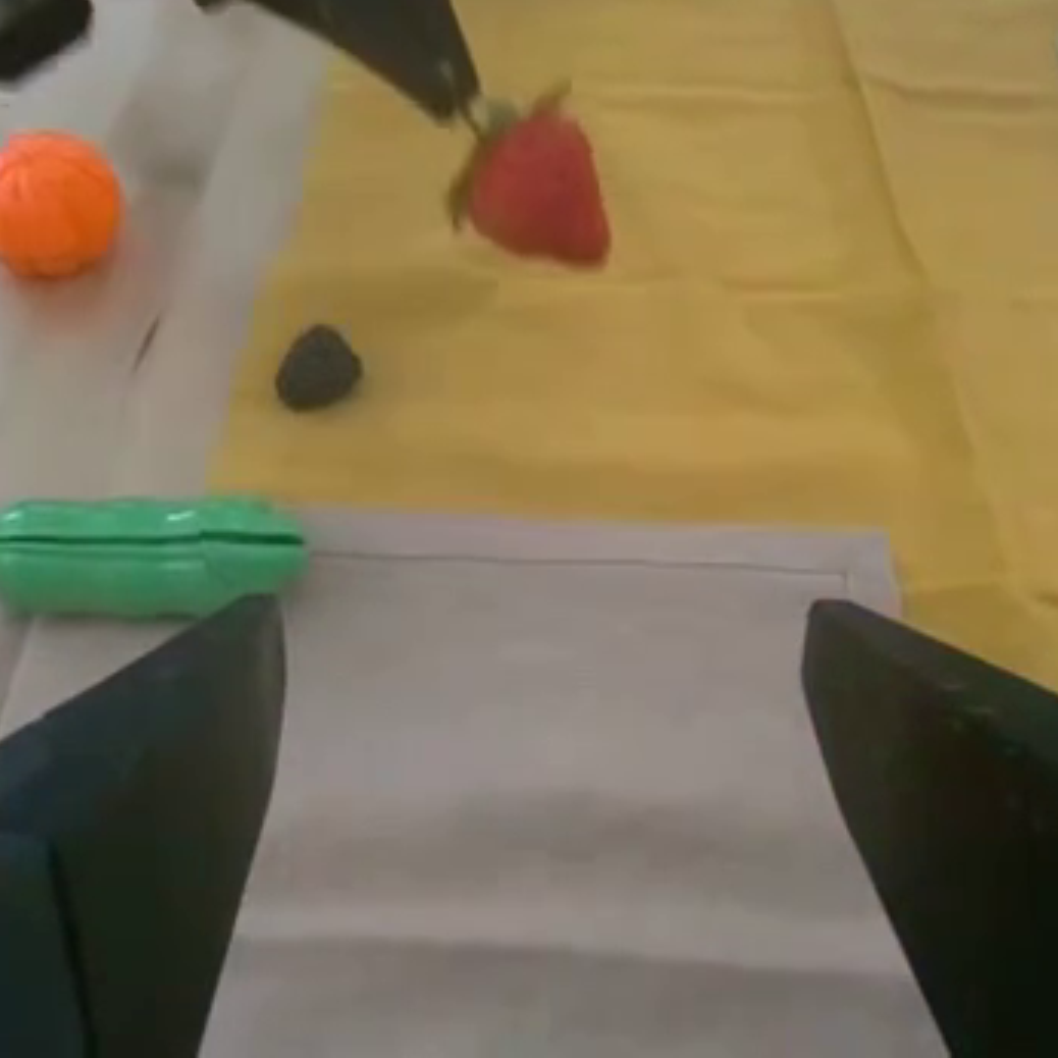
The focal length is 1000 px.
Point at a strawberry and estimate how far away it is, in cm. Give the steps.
Pixel: (527, 200)
Edges: (509, 105), (536, 255)
Span in pixels = sqrt((536 - 509)^2 + (255 - 105)^2) = 152 px
True span ≈ 3.5 cm
Distance from the camera = focal length * true span / span in pixels = 1000 * 3.5 / 152 = 23.0 cm
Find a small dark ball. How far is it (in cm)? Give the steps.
Pixel: (316, 380)
Edges: (285, 404), (345, 343)
Span in pixels = sqrt((345 - 285)^2 + (404 - 343)^2) = 86 px
True span ≈ 2.6 cm
Distance from the camera = focal length * true span / span in pixels = 1000 * 2.6 / 86 = 30.2 cm
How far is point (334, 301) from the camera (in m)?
0.335
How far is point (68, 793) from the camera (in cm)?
6.6
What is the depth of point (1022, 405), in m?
0.299
